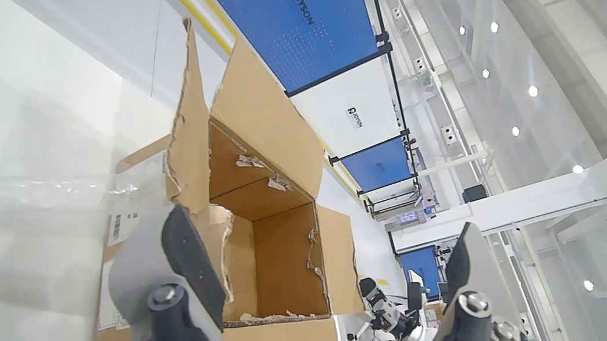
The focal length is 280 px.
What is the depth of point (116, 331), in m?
0.279
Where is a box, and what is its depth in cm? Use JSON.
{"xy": [243, 166], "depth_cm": 43.2}
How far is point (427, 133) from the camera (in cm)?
726.8
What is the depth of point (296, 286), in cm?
53.8
